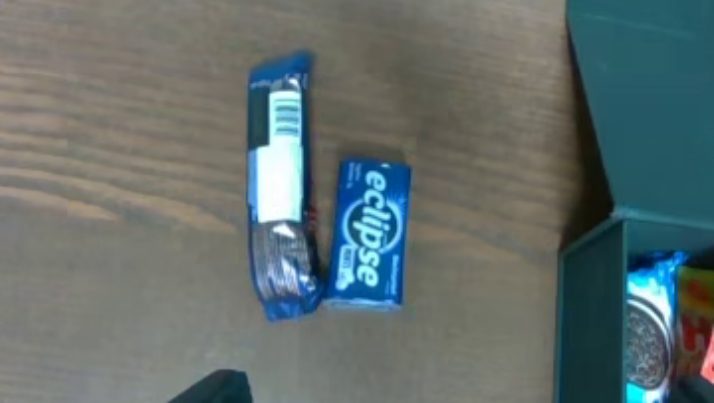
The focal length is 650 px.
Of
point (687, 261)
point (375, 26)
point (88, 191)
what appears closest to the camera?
point (687, 261)

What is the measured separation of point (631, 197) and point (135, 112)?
27.0 centimetres

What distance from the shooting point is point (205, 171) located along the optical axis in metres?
0.369

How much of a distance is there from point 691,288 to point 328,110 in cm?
22.7

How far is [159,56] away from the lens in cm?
38.8

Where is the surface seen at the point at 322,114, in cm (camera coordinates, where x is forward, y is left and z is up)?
(38.2, 1.9, 5.1)

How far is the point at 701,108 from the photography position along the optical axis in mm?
347

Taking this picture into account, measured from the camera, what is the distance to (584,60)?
369 millimetres

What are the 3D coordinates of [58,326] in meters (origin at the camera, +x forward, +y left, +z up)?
(0.343, 0.145, -0.061)

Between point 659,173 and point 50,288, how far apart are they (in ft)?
1.018

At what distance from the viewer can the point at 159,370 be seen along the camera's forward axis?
1.111 feet

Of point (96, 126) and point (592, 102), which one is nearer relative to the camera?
point (592, 102)

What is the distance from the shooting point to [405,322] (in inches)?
13.77

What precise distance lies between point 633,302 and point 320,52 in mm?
230

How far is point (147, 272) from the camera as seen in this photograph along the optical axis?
35.2 cm

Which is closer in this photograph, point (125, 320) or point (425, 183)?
point (125, 320)

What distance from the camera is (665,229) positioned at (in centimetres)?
29.4

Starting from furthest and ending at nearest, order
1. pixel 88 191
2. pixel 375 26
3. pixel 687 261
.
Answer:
pixel 375 26 > pixel 88 191 > pixel 687 261

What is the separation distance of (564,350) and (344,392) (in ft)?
0.392

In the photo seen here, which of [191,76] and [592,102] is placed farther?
[191,76]

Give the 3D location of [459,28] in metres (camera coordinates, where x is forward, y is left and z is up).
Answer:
(0.404, -0.066, 0.111)

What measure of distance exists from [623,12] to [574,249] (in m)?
0.181

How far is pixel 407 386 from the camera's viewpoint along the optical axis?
340mm
